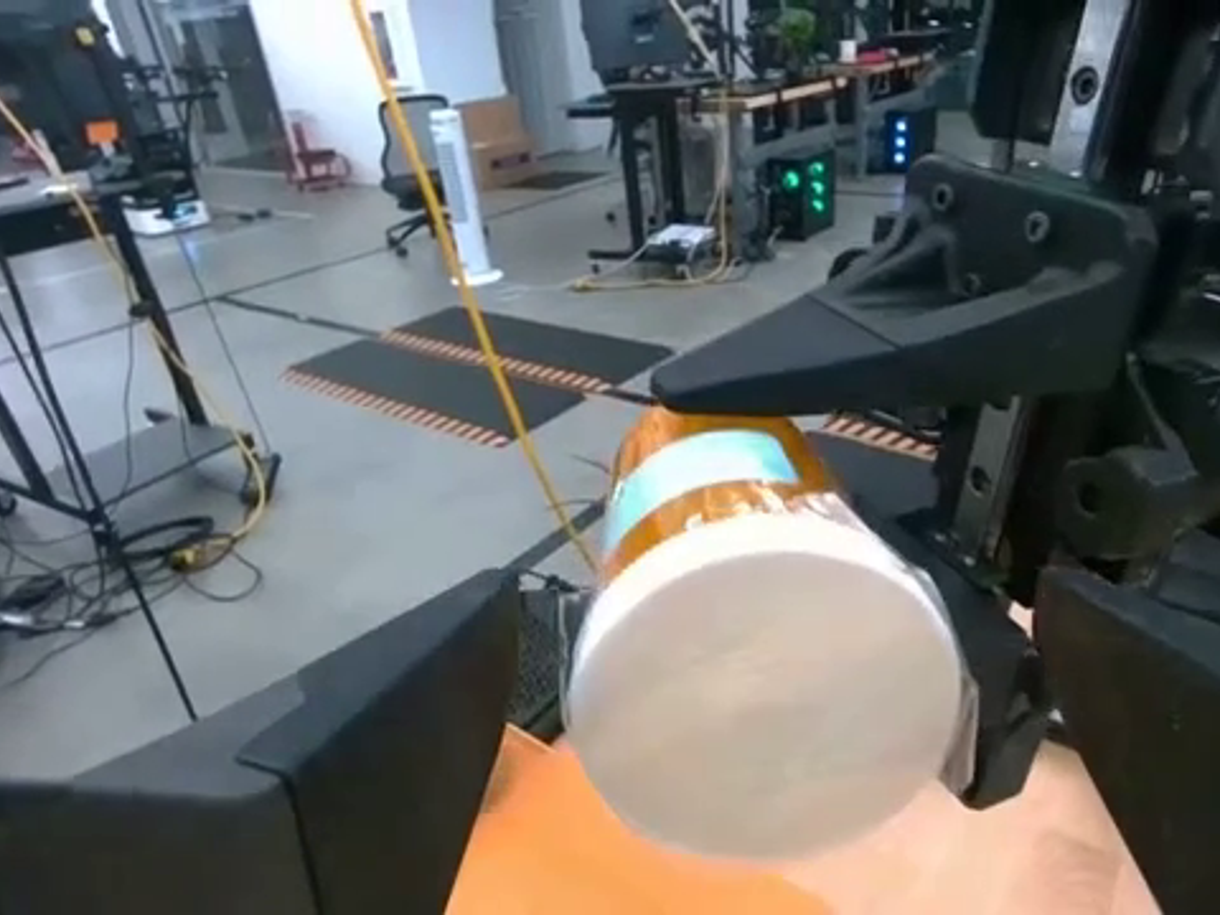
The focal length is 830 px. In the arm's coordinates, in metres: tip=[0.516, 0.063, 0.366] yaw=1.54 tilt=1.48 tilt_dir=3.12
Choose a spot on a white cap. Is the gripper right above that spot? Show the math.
White cap: at (753, 684)
Spot straight below the gripper: (783, 608)
Gap right in the image: about -0.004 m
Gap up in the image: about -0.018 m
Image right, in the arm's axes = (cos(yaw), sin(yaw)) = (cos(1.54), sin(1.54)) = (0.031, 1.000)
Image up, in the arm's axes = (-sin(yaw), cos(yaw)) = (-1.000, 0.031)
Move = gap right * image right + gap up * image up = -0.004 * (0.031, 1.000) + (-0.018) * (-1.000, 0.031) = (0.018, -0.005) m
Goal = tip + move = (0.516, 0.063) + (0.018, -0.005) = (0.534, 0.058) m
Length of the move = sqrt(0.018^2 + (-0.005)^2) = 0.019 m
Lined up (within 0.02 m)? 0.019 < 0.02, so yes
